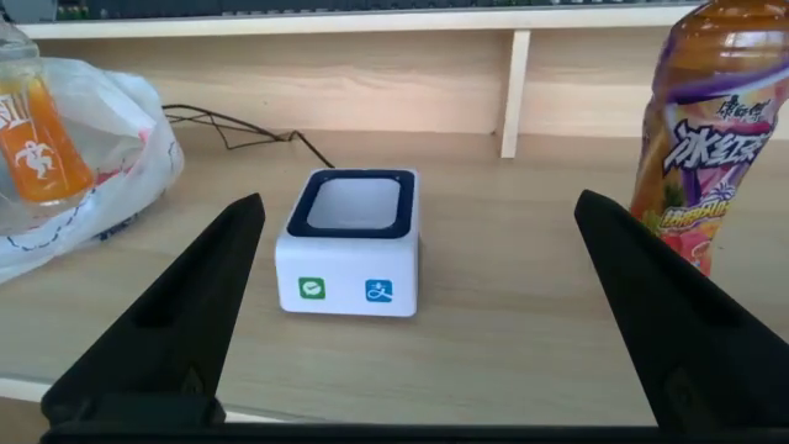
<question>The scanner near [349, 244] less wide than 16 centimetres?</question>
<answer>Yes</answer>
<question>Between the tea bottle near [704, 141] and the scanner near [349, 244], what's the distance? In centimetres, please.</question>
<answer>21.6</answer>
